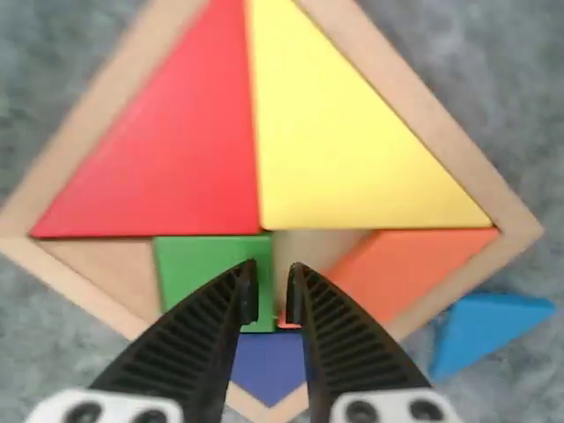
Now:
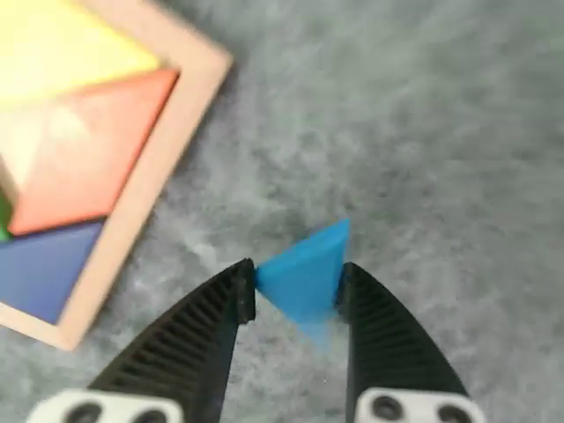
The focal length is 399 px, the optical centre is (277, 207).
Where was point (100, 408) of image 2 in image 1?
on the gripper
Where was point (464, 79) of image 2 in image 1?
out of view
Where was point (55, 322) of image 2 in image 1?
[272, 406]
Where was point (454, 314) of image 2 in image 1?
out of view
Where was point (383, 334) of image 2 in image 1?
on the gripper
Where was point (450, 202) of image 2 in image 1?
out of view
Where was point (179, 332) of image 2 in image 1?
on the gripper
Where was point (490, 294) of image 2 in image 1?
out of view
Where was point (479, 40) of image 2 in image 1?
out of view
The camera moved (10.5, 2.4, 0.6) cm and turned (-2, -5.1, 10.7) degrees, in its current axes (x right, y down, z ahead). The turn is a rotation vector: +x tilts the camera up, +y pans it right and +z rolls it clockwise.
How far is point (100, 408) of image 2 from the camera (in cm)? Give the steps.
Match in image 1: it moves with the camera, so can't triangulate
Depth ≈ 7.2 cm
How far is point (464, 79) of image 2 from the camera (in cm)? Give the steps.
Match in image 1: out of view, so can't triangulate
Depth ≈ 11.8 cm
